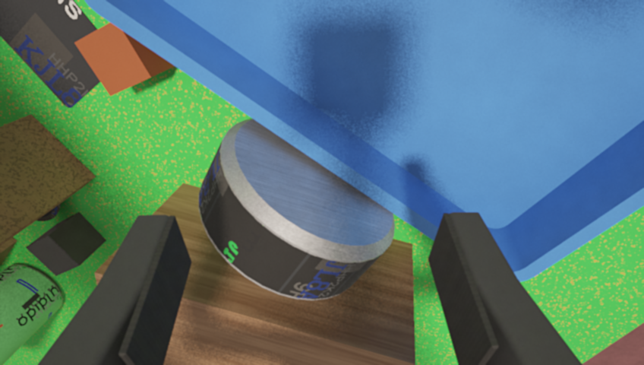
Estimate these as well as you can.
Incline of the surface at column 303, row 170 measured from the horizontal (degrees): 90
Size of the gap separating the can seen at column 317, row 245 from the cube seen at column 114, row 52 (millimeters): 46
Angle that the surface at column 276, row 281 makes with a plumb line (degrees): 83
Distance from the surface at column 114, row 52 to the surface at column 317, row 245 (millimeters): 128
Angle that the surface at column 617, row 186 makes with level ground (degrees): 90
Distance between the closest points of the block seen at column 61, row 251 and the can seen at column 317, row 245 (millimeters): 145
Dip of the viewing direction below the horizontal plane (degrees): 58
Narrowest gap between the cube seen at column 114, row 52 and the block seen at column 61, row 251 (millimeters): 122
